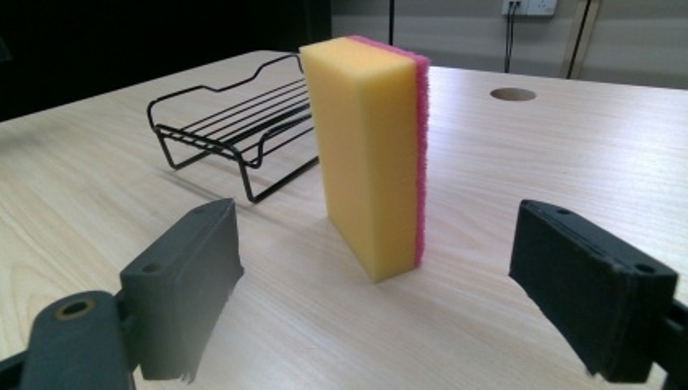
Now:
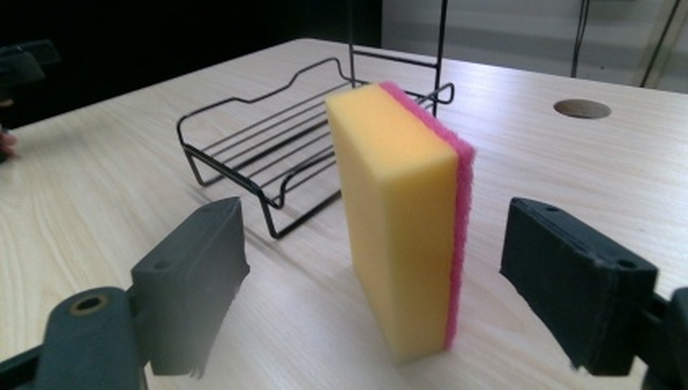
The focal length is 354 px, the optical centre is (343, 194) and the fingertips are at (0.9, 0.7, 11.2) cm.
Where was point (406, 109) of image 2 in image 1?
[371, 45]
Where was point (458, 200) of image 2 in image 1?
[418, 106]
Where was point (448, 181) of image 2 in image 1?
[410, 86]
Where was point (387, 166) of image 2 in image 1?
[361, 70]
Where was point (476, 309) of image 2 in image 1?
[438, 237]
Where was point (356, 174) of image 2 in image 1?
[333, 97]
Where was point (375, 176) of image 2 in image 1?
[353, 78]
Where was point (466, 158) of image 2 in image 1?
[423, 67]
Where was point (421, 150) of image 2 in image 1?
[387, 61]
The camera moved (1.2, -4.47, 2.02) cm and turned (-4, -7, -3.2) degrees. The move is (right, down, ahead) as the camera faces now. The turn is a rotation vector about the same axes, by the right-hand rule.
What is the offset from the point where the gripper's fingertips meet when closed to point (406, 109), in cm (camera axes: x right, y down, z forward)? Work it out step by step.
Match in image 1: (371, 45)
Lens distortion: small
With the camera's turn undone = (371, 45) rotated by (4, 7, 3.2) degrees = (426, 15)
Parallax in y = 15 − 109 = -94 px
Pixels from centre = 15 − 194 = -179 px
Depth = (focal length × move down − pixels from centre × move ahead) / parallax = (354 × (-4.47) − (-179) × 2.02) / (-94) = (-1582.38 − (-361.58)) / (-94) = -1220.8 / (-94) = 13.0 cm
Right of the camera = (x − centre x) × depth / focal length = (406 − 343) × 13.0 / 354 = 2.3 cm
Down from the camera = (y − centre y) × depth / focal length = (109 − 194) × 13.0 / 354 = -3.1 cm
From the fingertips = (right, down, depth) − fingertips = (2.3, -3.1, 13.0) − (0.9, 0.7, 11.2) = (1.4, -3.8, 1.8) cm
Between the fingers? no
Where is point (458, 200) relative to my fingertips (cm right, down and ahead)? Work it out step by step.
Match in image 1: (418, 106)
Lens distortion: small
With the camera's turn undone = (418, 106) rotated by (4, 7, 3.2) degrees = (473, 81)
Parallax in y = 81 − 200 = -119 px
Pixels from centre = 81 − 194 = -113 px
Depth = (focal length × move down − pixels from centre × move ahead) / parallax = (354 × (-4.47) − (-113) × 2.02) / (-119) = (-1582.38 − (-228.26)) / (-119) = -1354.12 / (-119) = 11.4 cm
Right of the camera = (x − centre x) × depth / focal length = (458 − 343) × 11.4 / 354 = 3.7 cm
Down from the camera = (y − centre y) × depth / focal length = (200 − 194) × 11.4 / 354 = 0.2 cm
From the fingertips = (right, down, depth) − fingertips = (3.7, 0.2, 11.4) − (0.9, 0.7, 11.2) = (2.8, -0.5, 0.2) cm
Between the fingers? maybe
